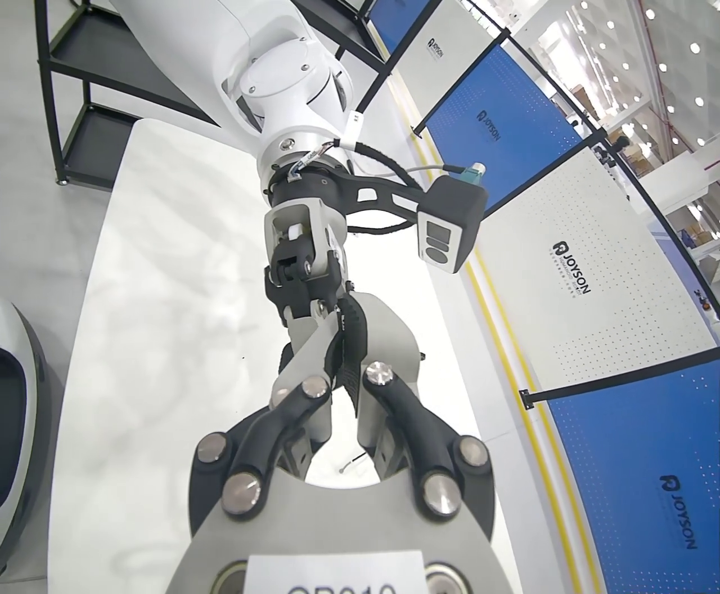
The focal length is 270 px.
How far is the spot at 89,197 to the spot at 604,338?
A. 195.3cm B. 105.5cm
A. 195.3cm
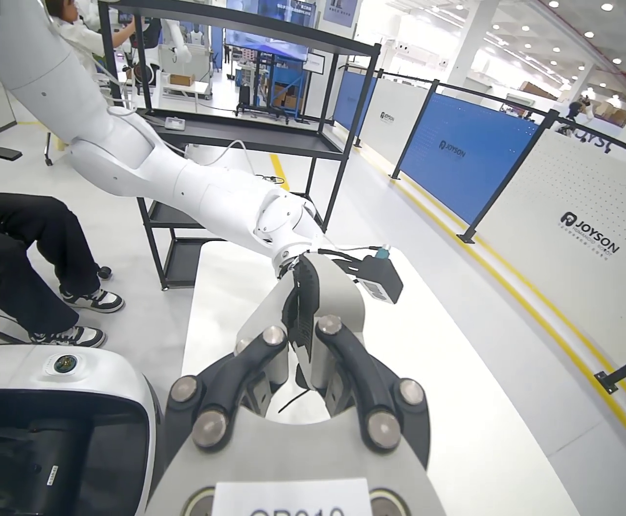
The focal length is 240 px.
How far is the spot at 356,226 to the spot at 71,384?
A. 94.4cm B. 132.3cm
B. 132.3cm
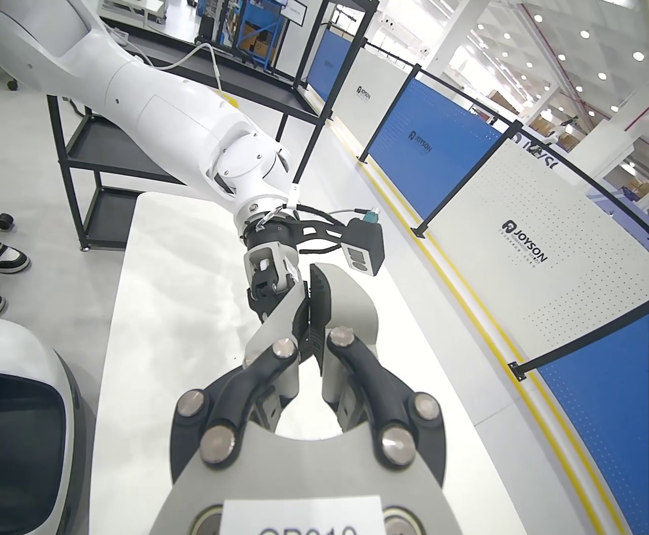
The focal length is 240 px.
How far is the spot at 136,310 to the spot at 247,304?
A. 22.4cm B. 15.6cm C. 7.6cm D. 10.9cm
B. 15.6cm
